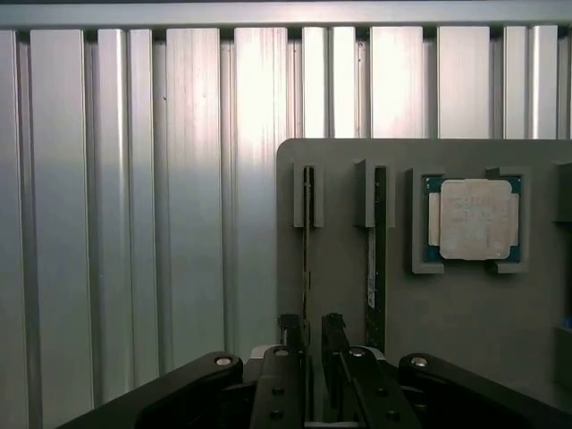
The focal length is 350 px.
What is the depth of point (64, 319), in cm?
20.8
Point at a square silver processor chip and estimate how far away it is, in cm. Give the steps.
Position in the image: (477, 207)
Edge pixels: (478, 180), (478, 259)
Size in the image = 259 - 180 = 79 px
Actual size ≈ 4.2 cm
Depth = focal length × actual size / size in the image = 350 × 4.2 / 79 = 18.6 cm
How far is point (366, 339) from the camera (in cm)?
19.8
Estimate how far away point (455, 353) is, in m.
0.201
